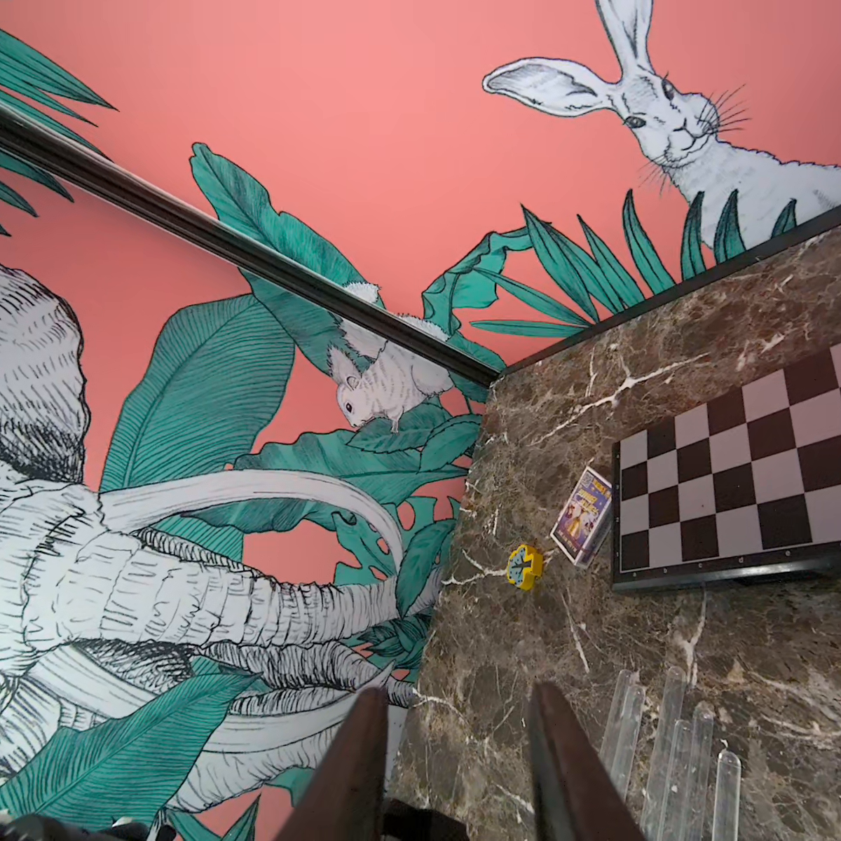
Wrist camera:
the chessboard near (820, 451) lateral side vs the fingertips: right
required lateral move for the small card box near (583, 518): right
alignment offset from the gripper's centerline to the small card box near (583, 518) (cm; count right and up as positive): (14, -22)
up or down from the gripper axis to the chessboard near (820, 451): down
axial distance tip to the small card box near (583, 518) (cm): 36
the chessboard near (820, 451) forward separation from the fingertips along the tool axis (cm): 22
